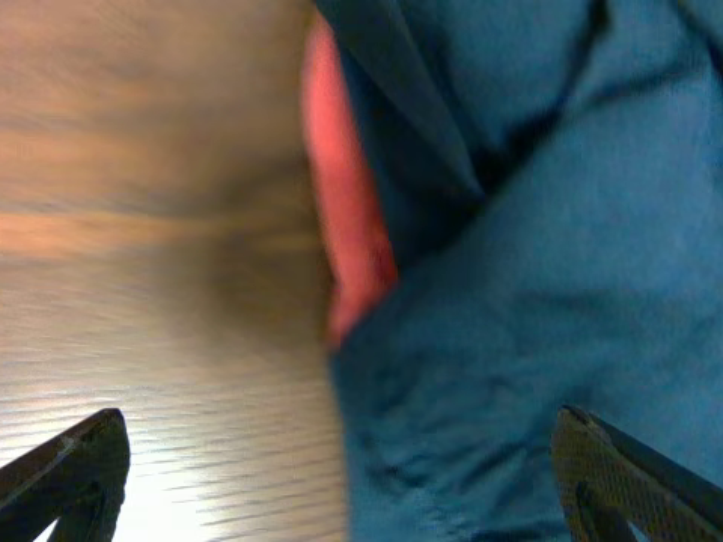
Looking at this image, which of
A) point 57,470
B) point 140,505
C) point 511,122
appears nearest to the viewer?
point 57,470

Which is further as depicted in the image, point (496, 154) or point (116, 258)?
point (496, 154)

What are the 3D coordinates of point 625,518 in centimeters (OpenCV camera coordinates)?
(4.0, 3.7, 7.5)

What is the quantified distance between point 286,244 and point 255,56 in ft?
0.244

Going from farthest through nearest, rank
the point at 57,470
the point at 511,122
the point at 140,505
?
the point at 511,122 → the point at 140,505 → the point at 57,470

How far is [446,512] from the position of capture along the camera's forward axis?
0.558 feet

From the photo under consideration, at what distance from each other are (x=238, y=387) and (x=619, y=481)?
5.19 inches

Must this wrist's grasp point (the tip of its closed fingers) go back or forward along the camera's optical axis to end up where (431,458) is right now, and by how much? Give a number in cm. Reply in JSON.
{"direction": "forward", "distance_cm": 7.3}

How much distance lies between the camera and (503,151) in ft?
0.621

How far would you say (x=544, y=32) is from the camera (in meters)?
0.189

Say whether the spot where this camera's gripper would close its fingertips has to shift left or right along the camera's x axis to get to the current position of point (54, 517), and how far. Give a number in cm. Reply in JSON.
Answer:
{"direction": "left", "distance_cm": 4.0}

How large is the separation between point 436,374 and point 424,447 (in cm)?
2.6

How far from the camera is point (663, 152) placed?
0.184 m

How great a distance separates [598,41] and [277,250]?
147 millimetres

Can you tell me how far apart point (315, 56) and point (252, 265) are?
0.274 feet

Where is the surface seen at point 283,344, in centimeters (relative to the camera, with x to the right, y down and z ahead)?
(-2.9, 2.7, 18.2)

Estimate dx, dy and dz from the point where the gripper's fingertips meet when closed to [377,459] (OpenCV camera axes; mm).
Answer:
(11, 31, 75)

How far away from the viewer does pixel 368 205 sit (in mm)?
177

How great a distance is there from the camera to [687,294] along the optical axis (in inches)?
7.37

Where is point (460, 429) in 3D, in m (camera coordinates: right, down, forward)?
(0.033, 0.054, 0.168)

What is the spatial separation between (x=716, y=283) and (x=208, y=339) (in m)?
0.192

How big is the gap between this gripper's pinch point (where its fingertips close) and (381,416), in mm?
74

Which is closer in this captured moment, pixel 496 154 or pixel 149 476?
pixel 149 476

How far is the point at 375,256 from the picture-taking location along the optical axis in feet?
0.580

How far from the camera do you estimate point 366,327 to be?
170 millimetres

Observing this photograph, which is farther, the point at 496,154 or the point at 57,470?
the point at 496,154

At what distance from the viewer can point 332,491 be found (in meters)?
0.183
